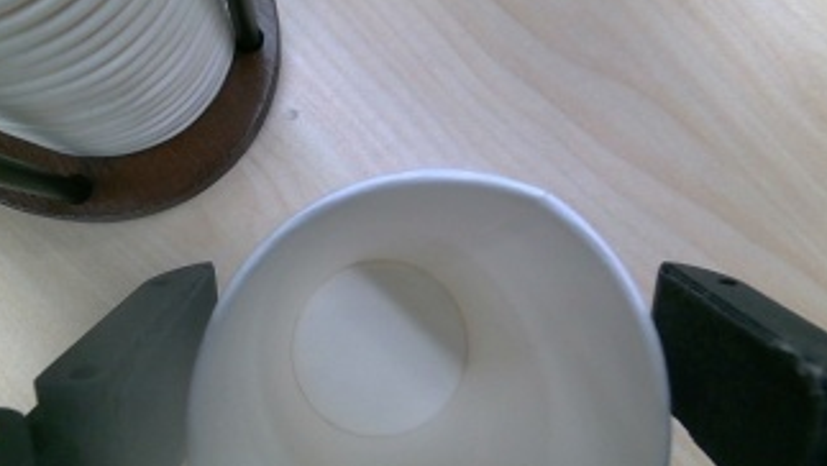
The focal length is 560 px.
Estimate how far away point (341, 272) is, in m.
0.166
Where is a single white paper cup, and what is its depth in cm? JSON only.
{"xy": [421, 400], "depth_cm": 16.9}
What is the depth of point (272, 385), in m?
0.126
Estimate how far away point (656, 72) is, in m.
0.187
